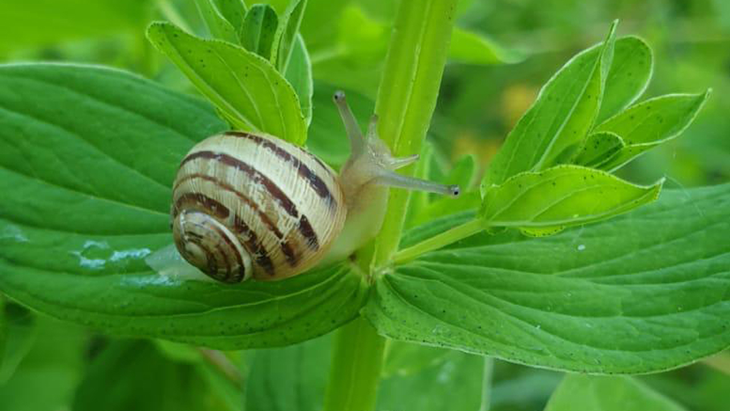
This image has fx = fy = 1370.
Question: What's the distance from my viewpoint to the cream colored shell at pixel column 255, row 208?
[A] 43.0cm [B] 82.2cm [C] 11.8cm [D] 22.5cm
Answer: [C] 11.8cm

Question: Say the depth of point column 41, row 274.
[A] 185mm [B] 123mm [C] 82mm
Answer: [B] 123mm

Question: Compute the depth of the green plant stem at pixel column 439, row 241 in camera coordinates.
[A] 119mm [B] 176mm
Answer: [A] 119mm

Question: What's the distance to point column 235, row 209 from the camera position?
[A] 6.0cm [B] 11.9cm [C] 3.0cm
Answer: [B] 11.9cm

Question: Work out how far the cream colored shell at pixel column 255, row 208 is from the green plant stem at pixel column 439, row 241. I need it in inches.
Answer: 0.6in

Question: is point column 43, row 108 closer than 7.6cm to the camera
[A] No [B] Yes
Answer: [A] No

